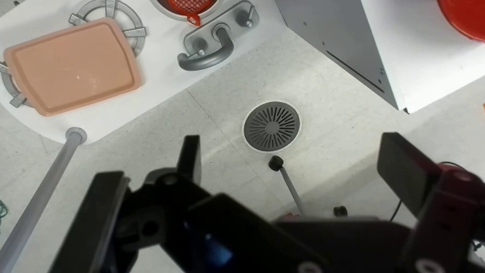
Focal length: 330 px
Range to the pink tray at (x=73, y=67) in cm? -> 63.0 cm
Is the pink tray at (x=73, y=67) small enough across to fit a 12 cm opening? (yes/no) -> no
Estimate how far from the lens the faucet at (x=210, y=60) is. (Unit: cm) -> 51.9 cm
